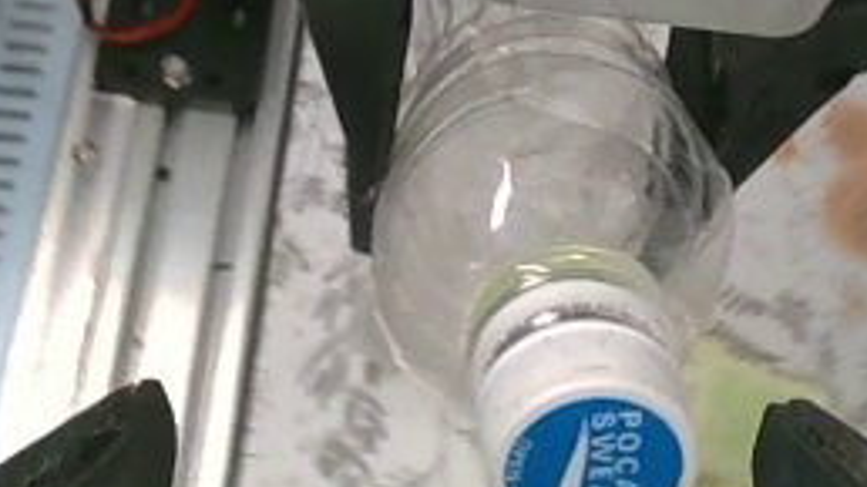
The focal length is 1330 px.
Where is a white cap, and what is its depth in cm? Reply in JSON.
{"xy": [586, 431], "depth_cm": 17.7}
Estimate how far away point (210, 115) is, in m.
0.561
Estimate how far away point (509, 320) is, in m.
0.192
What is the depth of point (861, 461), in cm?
12.0
